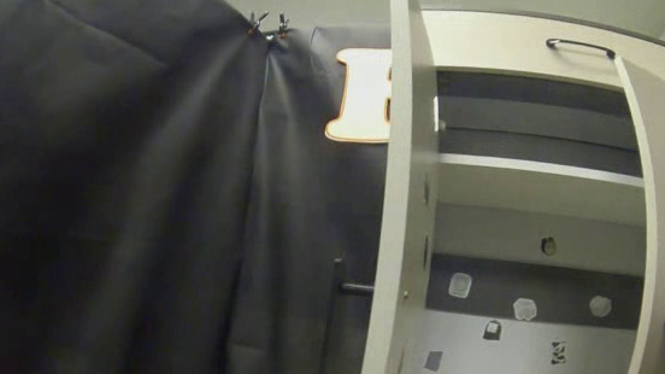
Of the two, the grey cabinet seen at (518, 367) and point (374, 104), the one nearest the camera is the grey cabinet seen at (518, 367).
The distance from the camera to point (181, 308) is 651 mm.
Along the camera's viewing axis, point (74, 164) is 466 mm out.
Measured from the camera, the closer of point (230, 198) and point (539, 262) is point (539, 262).
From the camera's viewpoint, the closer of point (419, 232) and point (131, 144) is point (419, 232).
